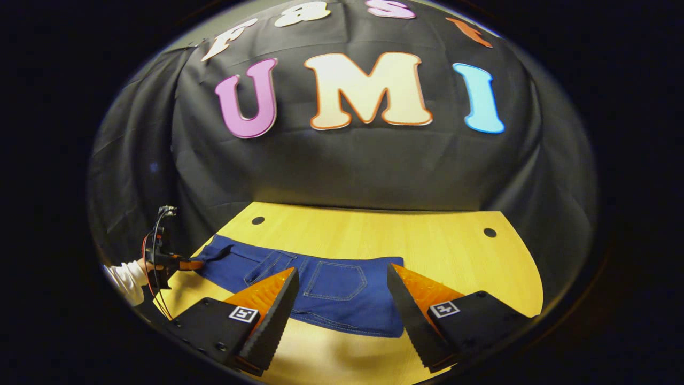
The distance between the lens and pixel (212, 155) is 21.2 inches.
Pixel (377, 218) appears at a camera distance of 22.0 inches.
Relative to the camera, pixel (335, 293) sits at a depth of 11.8 inches.
